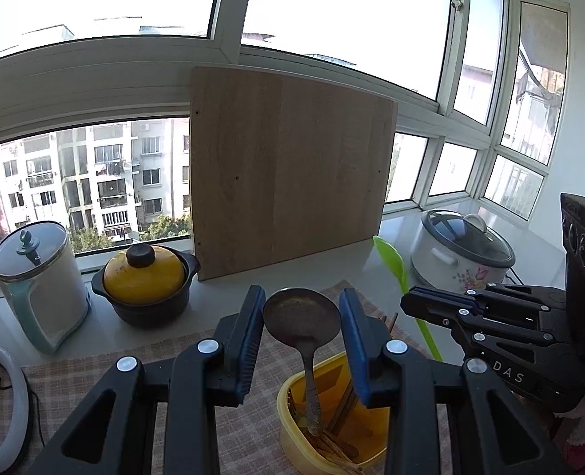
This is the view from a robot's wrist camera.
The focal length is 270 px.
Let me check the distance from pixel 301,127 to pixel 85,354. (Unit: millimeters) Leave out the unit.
590
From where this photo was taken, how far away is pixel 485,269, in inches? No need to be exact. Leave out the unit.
19
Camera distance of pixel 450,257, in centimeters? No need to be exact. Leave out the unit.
52
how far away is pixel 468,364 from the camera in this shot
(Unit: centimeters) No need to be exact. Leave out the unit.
7
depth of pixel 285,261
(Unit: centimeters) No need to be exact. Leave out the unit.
65
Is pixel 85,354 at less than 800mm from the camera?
yes
